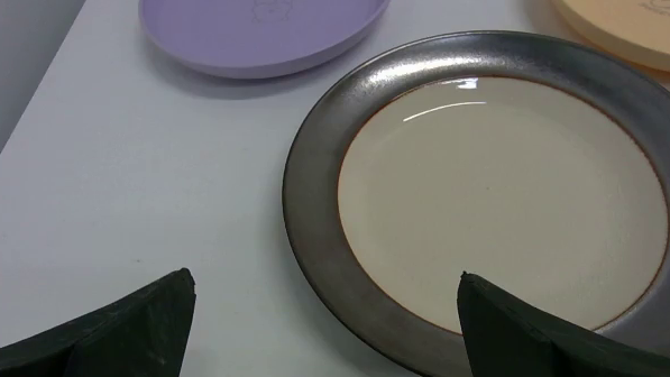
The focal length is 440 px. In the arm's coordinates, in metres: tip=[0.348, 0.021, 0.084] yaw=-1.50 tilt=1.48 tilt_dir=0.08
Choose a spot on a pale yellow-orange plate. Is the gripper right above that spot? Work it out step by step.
Pale yellow-orange plate: pixel (639, 9)
Where the gripper would land: (348, 359)
Offset right in the image ≈ 0.220 m
Offset up in the image ≈ 0.248 m
Image right, in the arm's axes = (cos(yaw), sin(yaw)) = (cos(-1.50), sin(-1.50)) = (0.071, -0.997)
Image up, in the arm's axes = (-sin(yaw), cos(yaw)) = (0.997, 0.071)
Move = offset right × image right + offset up × image up = 0.220 × (0.071, -0.997) + 0.248 × (0.997, 0.071) = (0.263, -0.202) m
Goal = tip + move = (0.348, 0.021) + (0.263, -0.202) = (0.611, -0.181) m
Length of the move = √(0.263² + (-0.202)²) = 0.332 m
Lined up (within 0.02 m)? 0.332 ≥ 0.02, so no
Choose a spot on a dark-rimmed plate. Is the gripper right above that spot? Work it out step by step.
Dark-rimmed plate: pixel (663, 323)
Where the gripper would land: (348, 359)
Offset right in the image ≈ 0.139 m
Offset up in the image ≈ 0.003 m
Image right, in the arm's axes = (cos(yaw), sin(yaw)) = (cos(-1.50), sin(-1.50)) = (0.071, -0.997)
Image up, in the arm's axes = (-sin(yaw), cos(yaw)) = (0.997, 0.071)
Move = offset right × image right + offset up × image up = 0.139 × (0.071, -0.997) + 0.003 × (0.997, 0.071) = (0.013, -0.138) m
Goal = tip + move = (0.348, 0.021) + (0.013, -0.138) = (0.361, -0.117) m
Length of the move = √(0.013² + (-0.138)²) = 0.139 m
Lined up (within 0.02 m)? 0.139 ≥ 0.02, so no
